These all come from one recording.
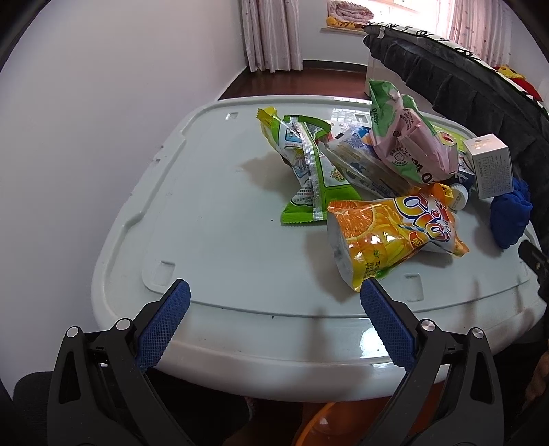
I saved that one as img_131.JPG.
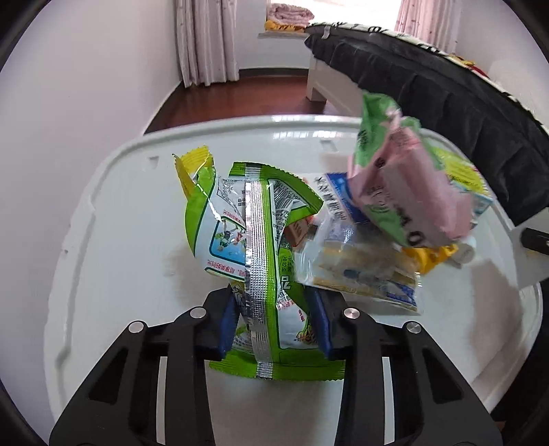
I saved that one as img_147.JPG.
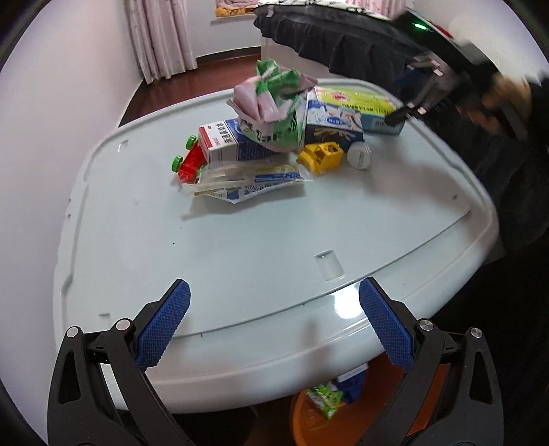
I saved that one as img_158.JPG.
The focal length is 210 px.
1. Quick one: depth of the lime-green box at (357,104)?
263 mm
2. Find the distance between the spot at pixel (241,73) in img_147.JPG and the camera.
1526 mm
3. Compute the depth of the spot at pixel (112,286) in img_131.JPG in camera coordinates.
164 mm
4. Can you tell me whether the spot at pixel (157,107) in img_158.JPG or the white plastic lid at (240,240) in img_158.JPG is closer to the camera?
the white plastic lid at (240,240) in img_158.JPG
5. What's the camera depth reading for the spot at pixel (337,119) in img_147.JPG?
289 mm
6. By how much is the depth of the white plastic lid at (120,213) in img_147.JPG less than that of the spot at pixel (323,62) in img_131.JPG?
1345 mm
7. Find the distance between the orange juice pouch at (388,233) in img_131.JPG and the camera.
133 mm
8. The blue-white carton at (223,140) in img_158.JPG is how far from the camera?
199 mm
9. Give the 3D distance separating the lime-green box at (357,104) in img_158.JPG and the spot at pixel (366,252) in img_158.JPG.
223 mm
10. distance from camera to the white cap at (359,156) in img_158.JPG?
223 mm
